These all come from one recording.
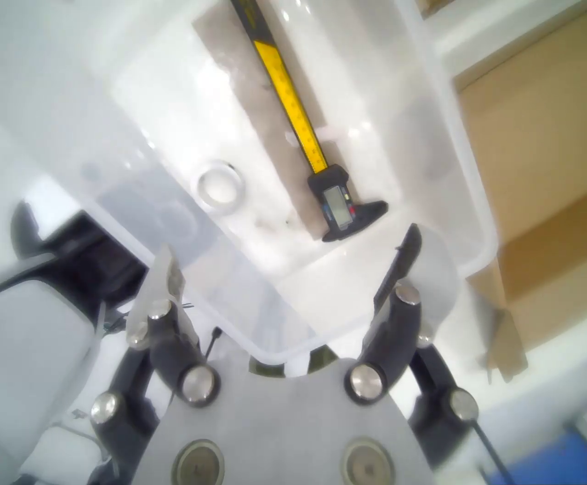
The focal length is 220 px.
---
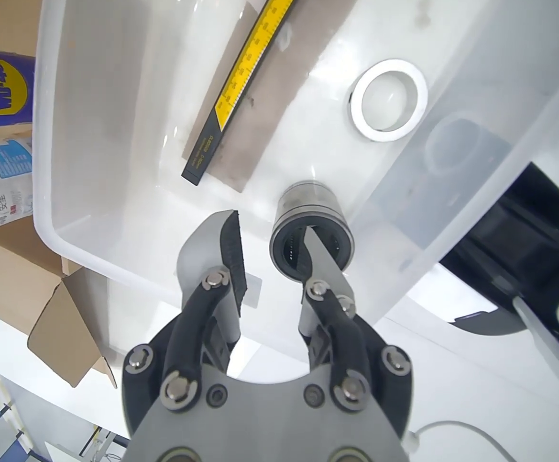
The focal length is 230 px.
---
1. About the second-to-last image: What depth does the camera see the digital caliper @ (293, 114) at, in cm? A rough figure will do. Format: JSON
{"estimate_cm": 18}
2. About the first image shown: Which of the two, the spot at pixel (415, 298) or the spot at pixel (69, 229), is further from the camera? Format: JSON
{"estimate": "spot at pixel (69, 229)"}
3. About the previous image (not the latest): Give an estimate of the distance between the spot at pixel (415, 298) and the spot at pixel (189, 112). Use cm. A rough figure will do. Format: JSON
{"estimate_cm": 21}
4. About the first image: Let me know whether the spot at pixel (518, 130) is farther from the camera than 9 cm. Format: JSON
{"estimate": true}
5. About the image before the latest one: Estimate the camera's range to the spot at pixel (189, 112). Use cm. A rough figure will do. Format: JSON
{"estimate_cm": 18}
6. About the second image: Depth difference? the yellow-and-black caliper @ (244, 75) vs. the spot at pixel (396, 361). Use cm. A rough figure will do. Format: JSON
{"estimate_cm": 8}
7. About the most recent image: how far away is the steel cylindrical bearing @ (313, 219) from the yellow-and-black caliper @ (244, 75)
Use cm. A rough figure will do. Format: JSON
{"estimate_cm": 11}
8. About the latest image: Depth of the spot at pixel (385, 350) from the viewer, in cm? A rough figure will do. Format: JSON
{"estimate_cm": 7}
